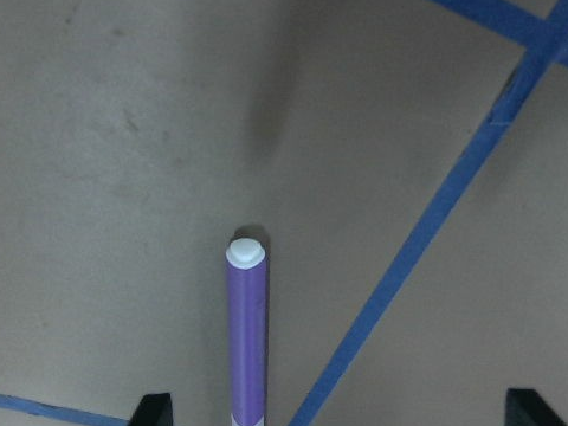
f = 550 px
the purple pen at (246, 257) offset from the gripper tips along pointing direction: 5.5 cm
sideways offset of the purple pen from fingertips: left 3.1 cm
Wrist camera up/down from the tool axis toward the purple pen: up
